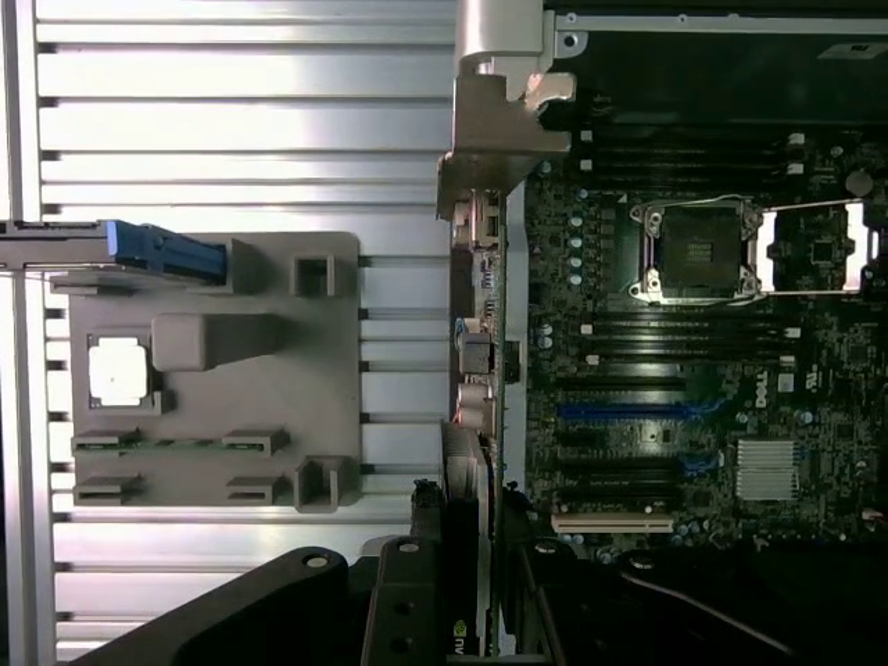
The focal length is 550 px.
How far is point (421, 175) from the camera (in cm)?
41.1
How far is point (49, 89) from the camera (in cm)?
41.1
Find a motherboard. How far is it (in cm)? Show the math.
Position in the image: (708, 357)
Endpoints: (706, 129), (706, 543)
Apparent size = 543 - 129 = 414 px
Physical size ≈ 30.3 cm
Depth = focal length · physical size / apparent size = 550 · 30.3 / 414 = 40.3 cm
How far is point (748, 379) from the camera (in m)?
0.399
